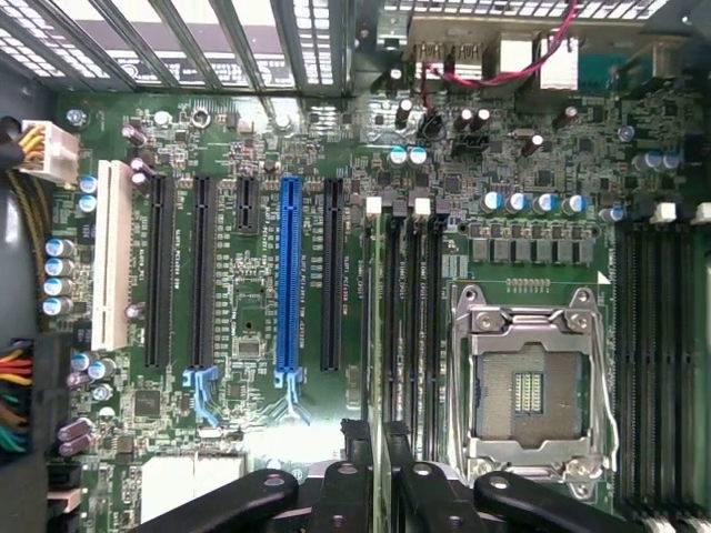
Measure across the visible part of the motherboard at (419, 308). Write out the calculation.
Physical size ~ 27.9 cm
Edges: (49, 314), (634, 306)
Size in pixels = sqrt((634 - 49)**2 + (314 - 306)**2) = 585 px
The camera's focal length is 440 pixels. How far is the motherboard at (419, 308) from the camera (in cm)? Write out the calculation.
Distance = focal length * physical size / size in pixels = 440 * 27.9 / 585 = 21.0 cm
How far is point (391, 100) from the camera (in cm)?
21.6
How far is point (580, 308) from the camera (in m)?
0.21
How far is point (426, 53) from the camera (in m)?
0.20
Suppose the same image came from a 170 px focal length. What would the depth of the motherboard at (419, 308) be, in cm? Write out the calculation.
Distance = focal length * physical size / size in pixels = 170 * 27.9 / 585 = 8.1 cm
